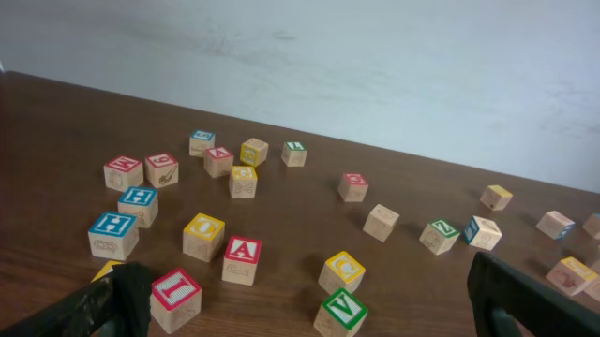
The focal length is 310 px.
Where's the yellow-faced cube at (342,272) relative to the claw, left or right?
right

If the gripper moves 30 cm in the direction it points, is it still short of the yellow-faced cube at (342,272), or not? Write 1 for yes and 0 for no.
0

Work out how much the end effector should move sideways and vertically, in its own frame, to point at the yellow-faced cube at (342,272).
right: 4.1 cm, down: 14.3 cm

